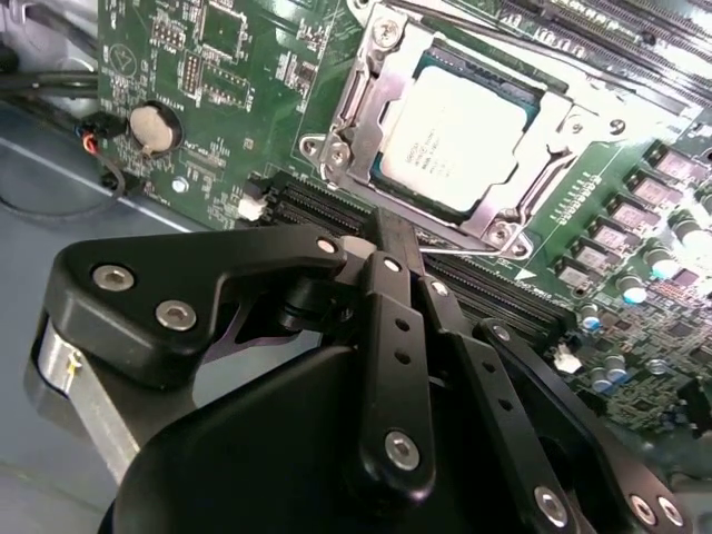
**Question:** Which of the round coin battery at (155, 127) and the cpu at (463, 134) is at the greater distance from the camera?
[1] the cpu
[2] the round coin battery
**Answer:** 2

**Question:** What's the distance from my viewpoint to pixel (98, 81)?
[1] 18.7 centimetres
[2] 83.4 centimetres
[3] 39.5 centimetres
**Answer:** 1

**Question:** How far does pixel (89, 463) lie from the point of view of this shot?
[1] 6.9 centimetres
[2] 12.8 centimetres
**Answer:** 2

**Question:** Give me the depth of pixel (567, 409).
[1] 9.8 centimetres
[2] 5.0 centimetres
[3] 18.9 centimetres
**Answer:** 1

**Question:** How far into the scene is pixel (392, 245), counting from the camera?
[1] 13.5 centimetres
[2] 9.0 centimetres
**Answer:** 1

**Question:** How far away from the viewer does pixel (495, 338) sit?
[1] 11.4 centimetres
[2] 19.9 centimetres
**Answer:** 1

**Question:** For pixel (145, 161) and pixel (691, 248), which is farther from the camera?
[1] pixel (691, 248)
[2] pixel (145, 161)
**Answer:** 2

